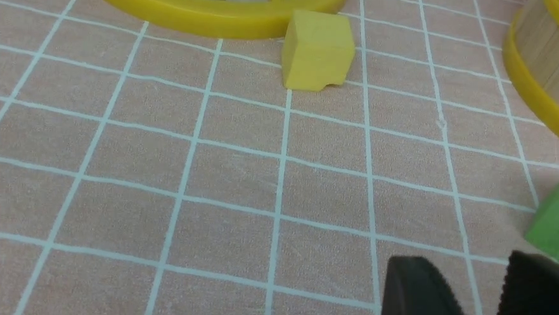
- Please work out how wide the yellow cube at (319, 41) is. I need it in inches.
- About 1.7 inches across.
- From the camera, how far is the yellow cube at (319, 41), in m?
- Close to 0.326 meters.
